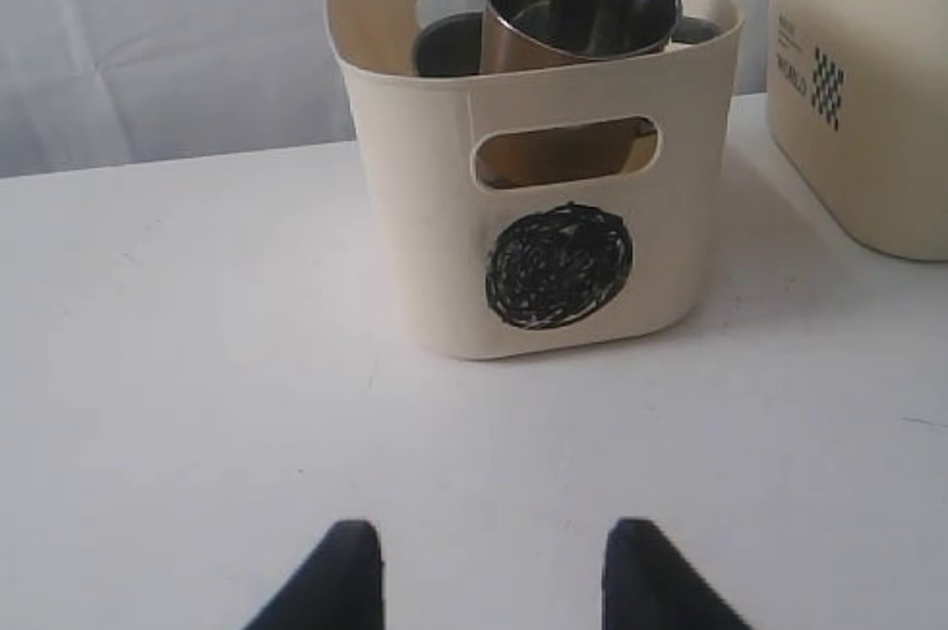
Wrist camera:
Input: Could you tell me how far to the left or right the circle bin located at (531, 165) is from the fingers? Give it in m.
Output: right: 0.020
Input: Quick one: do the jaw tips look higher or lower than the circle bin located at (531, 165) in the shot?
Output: lower
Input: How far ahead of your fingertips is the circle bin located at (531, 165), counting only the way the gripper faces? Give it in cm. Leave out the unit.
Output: 30.1
